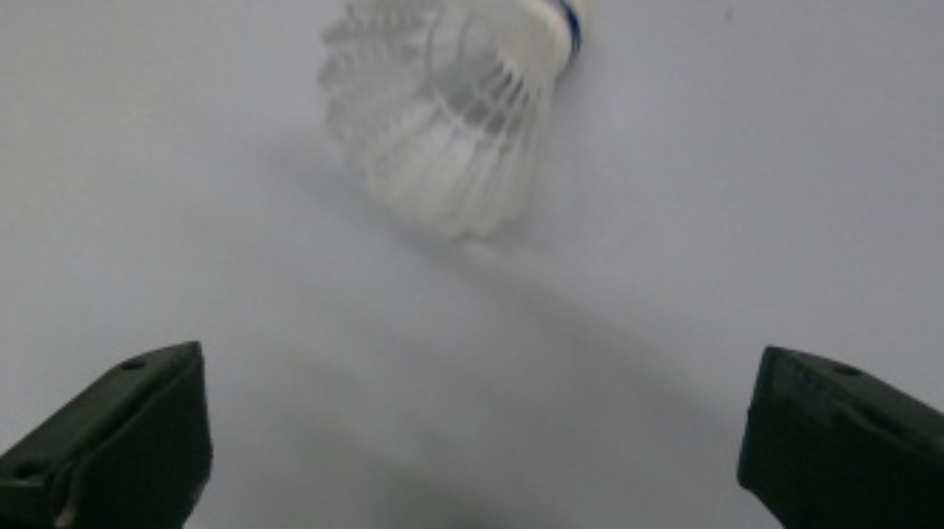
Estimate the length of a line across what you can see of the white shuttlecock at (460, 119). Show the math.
True size ≈ 6.4 cm
Edge pixels: (328, 119), (544, 119)
Size in the image = 544 - 328 = 216 px
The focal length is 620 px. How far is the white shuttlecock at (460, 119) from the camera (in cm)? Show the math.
Depth = focal length * true size / size in the image = 620 * 6.4 / 216 = 18.4 cm
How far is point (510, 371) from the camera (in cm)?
16.0
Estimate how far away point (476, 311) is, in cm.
16.5
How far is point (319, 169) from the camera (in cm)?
17.9
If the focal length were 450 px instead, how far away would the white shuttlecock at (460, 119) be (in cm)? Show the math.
Depth = focal length * true size / size in the image = 450 * 6.4 / 216 = 13.3 cm
